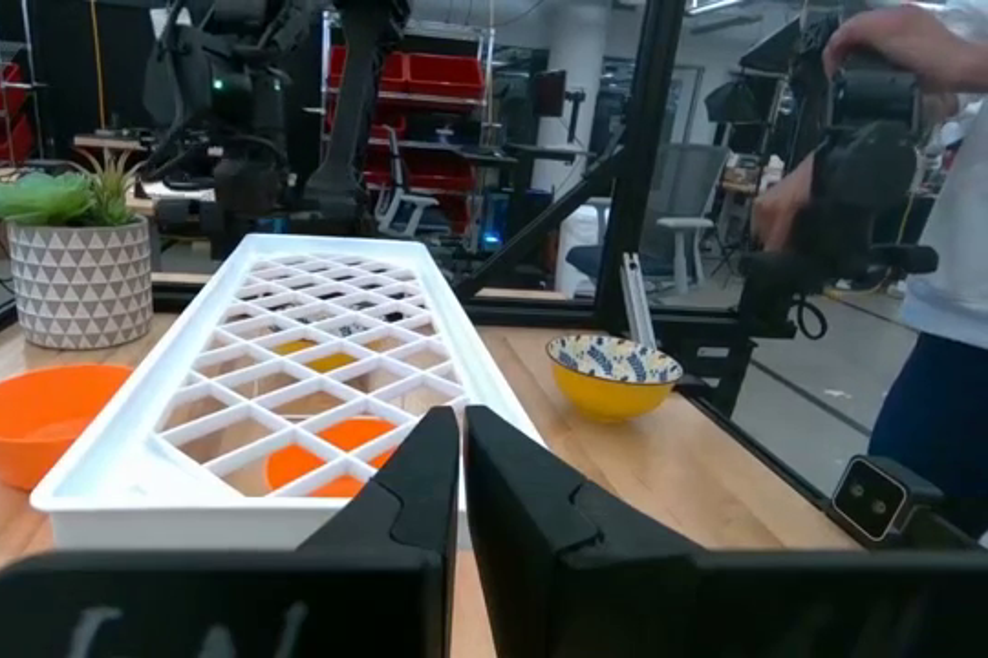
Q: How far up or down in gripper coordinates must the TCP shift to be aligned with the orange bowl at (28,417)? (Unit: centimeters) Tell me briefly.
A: It's 14.8 centimeters down in the gripper's frame.
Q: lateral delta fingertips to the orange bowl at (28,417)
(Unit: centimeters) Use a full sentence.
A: The left-right offset of the orange bowl at (28,417) with respect to the end effector is 29.0 centimeters left.
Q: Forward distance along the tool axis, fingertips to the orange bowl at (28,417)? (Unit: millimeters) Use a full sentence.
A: The along-axis distance from the fingertips to the orange bowl at (28,417) works out to 286 millimeters.
